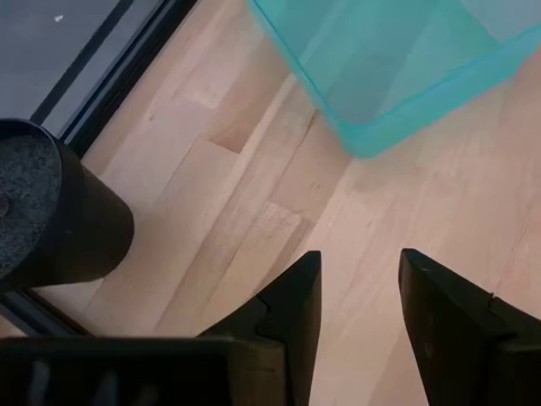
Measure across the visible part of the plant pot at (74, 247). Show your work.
Actual size ≈ 10.6 cm
Edge pixels: (45, 129), (45, 284)
Size in the image = 284 - 129 = 155 px
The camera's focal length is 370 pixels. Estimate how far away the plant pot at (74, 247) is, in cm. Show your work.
Distance = focal length * actual size / size in the image = 370 * 10.6 / 155 = 25.3 cm
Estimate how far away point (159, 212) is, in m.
0.322
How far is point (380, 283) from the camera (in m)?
0.275
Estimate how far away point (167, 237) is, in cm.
31.4
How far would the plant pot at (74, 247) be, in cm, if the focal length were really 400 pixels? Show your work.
Distance = focal length * actual size / size in the image = 400 * 10.6 / 155 = 27.4 cm
